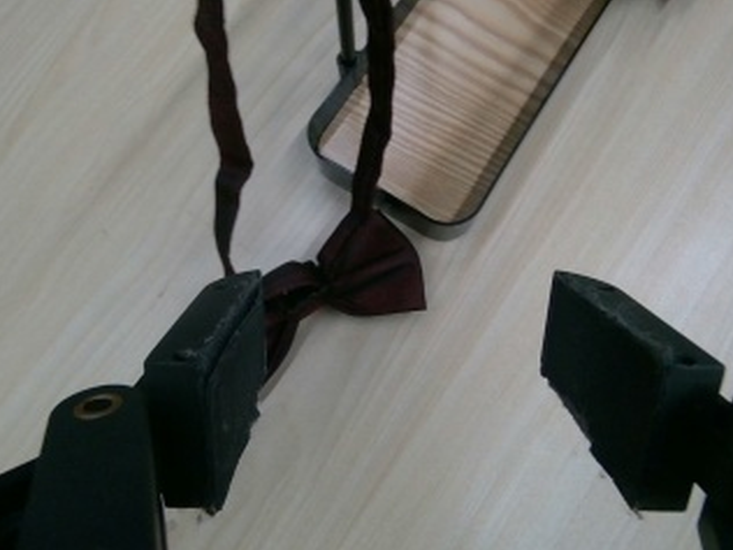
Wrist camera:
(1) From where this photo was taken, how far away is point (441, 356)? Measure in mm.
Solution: about 259 millimeters
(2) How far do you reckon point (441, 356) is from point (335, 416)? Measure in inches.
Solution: about 2.5 inches
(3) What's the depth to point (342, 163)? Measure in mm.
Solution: about 275 millimeters
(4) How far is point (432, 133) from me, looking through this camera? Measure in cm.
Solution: about 27.9 centimeters
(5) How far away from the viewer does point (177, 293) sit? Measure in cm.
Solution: about 27.4 centimeters
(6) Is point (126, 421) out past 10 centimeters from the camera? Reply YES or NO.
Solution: NO
